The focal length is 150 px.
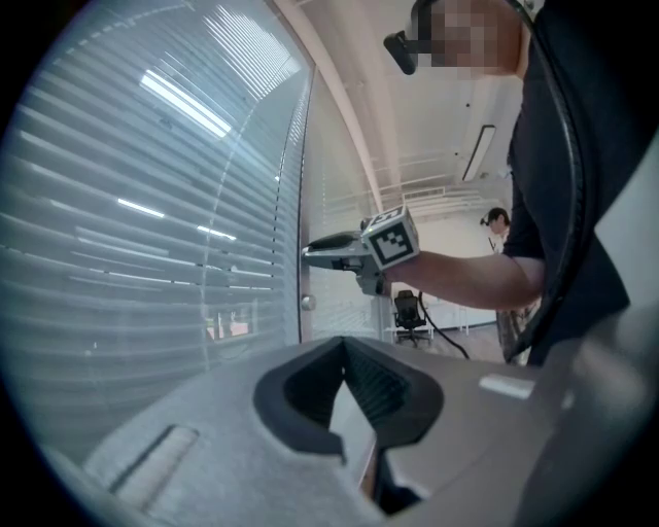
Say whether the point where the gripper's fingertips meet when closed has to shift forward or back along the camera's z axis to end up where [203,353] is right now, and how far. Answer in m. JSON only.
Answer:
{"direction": "forward", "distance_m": 0.024}

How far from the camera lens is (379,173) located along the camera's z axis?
275.7 cm

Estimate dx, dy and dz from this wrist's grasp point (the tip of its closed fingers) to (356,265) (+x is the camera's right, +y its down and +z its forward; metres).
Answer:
(0.028, -0.045, 0.140)

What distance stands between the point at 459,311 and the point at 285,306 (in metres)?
3.50

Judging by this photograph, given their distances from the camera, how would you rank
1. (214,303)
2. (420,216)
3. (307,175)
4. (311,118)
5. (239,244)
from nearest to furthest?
1. (214,303)
2. (239,244)
3. (307,175)
4. (311,118)
5. (420,216)

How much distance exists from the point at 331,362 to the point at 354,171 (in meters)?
1.26

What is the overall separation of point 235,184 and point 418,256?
314 millimetres

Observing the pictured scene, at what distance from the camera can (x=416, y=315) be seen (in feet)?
8.76

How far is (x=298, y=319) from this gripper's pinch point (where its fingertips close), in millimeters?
197

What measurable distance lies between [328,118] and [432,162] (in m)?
2.65

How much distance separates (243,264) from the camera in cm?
21.1

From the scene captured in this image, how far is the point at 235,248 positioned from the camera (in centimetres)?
20.1

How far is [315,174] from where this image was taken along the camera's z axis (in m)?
0.46

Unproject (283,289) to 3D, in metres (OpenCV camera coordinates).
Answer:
(-0.093, 0.055, 0.273)

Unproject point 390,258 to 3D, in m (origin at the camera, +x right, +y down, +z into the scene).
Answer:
(0.080, -0.001, 0.215)

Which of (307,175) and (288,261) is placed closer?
(288,261)

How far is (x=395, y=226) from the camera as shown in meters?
0.19

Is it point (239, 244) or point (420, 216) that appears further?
point (420, 216)

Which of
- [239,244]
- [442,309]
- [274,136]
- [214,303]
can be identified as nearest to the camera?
[214,303]

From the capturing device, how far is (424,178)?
2.69m

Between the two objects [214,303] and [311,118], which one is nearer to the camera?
[214,303]

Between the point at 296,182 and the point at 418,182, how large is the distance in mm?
3429

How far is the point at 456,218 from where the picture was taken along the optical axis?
2927mm

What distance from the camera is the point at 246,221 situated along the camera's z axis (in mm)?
223

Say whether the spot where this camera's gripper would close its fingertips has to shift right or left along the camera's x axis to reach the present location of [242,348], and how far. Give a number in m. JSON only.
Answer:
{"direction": "left", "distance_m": 0.137}

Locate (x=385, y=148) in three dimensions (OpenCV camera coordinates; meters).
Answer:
(0.849, -1.855, 2.206)

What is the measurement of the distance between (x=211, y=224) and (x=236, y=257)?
57 mm
